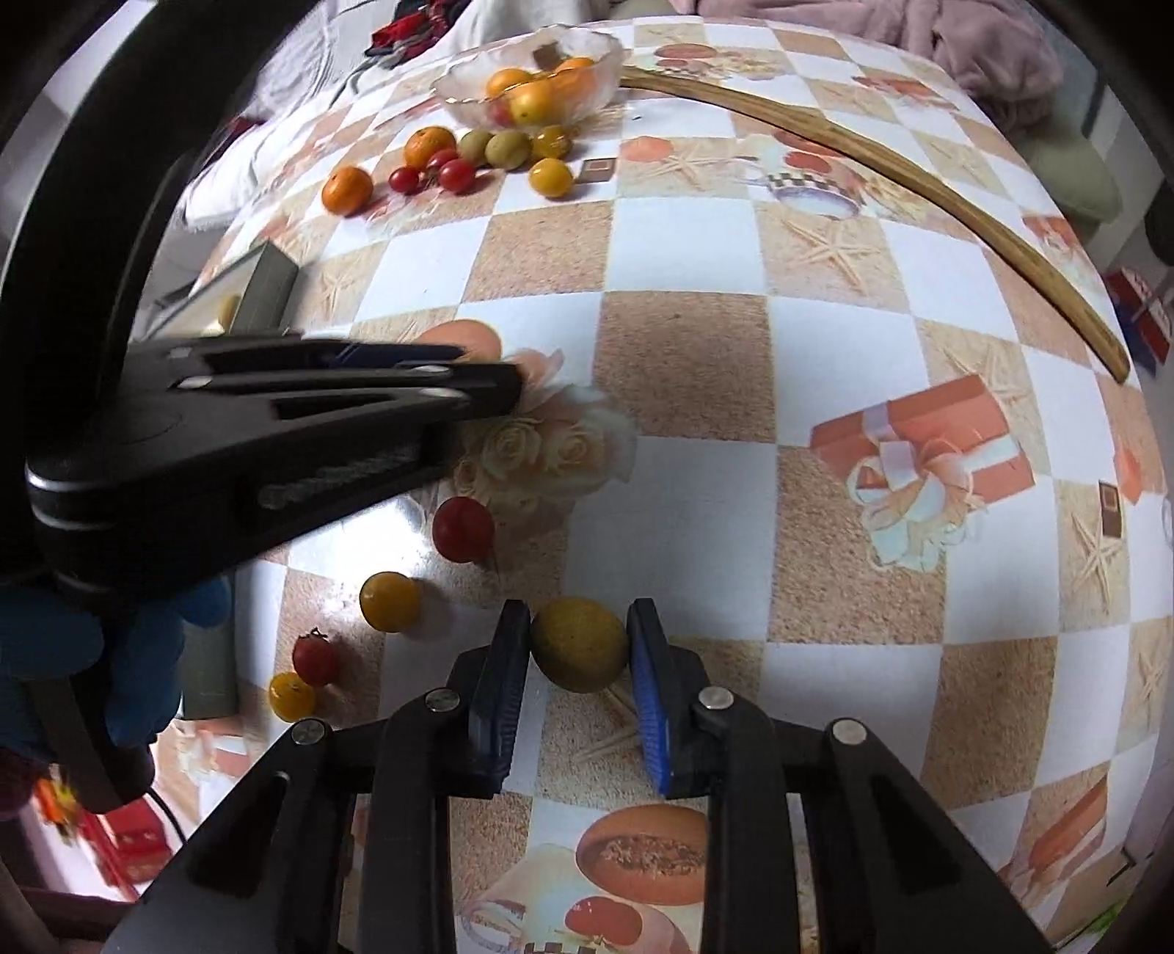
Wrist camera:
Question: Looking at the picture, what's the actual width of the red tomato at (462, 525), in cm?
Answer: About 2.1 cm.

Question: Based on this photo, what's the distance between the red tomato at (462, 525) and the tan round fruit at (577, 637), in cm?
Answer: About 5.6 cm.

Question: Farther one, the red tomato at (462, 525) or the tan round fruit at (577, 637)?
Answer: The red tomato.

